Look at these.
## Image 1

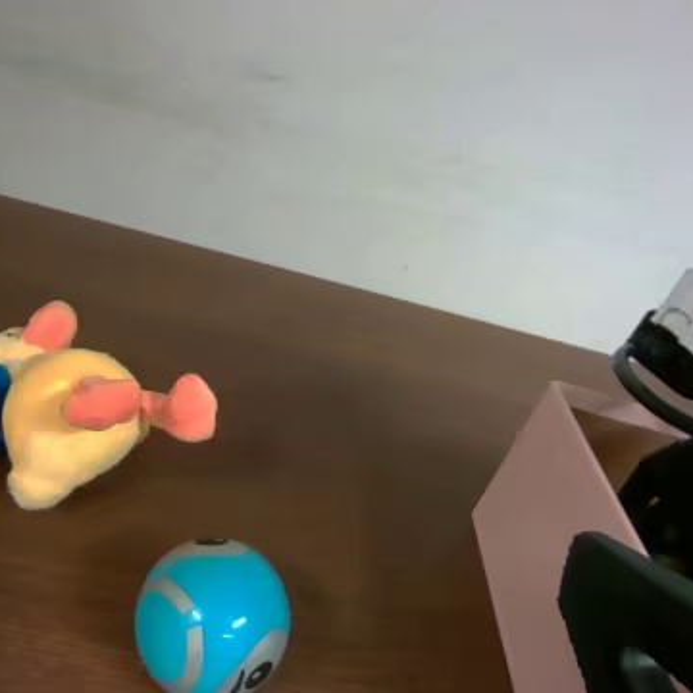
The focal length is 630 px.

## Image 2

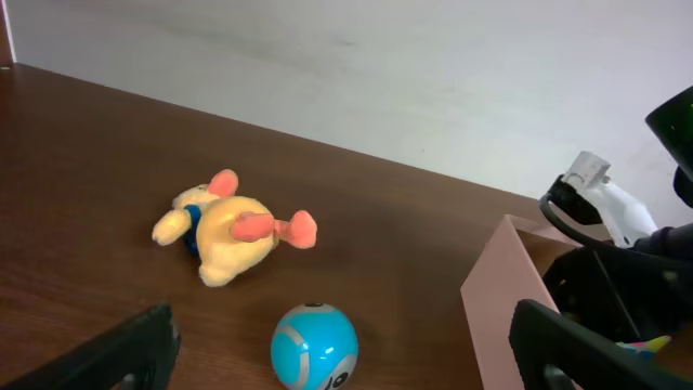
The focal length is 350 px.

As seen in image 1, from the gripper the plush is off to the left.
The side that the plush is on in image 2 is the left.
